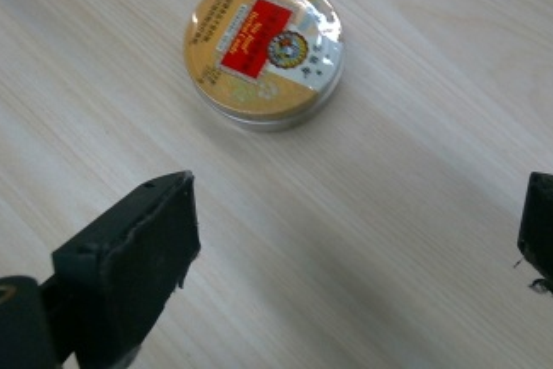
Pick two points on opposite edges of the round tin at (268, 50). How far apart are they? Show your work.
Actual span ≈ 7.2 cm
Opposite edges: (194, 14), (335, 84)
Span in pixels = √((335 − 194)² + (84 − 14)²) = 157 px
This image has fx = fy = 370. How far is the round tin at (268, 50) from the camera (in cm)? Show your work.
Distance = focal length × actual span / span in pixels = 370 × 7.2 / 157 = 17.0 cm
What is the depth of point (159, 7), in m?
0.190
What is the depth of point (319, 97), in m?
0.161
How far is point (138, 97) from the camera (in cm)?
17.8
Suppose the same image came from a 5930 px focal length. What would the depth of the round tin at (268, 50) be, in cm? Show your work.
Distance = focal length × actual span / span in pixels = 5930 × 7.2 / 157 = 271.9 cm
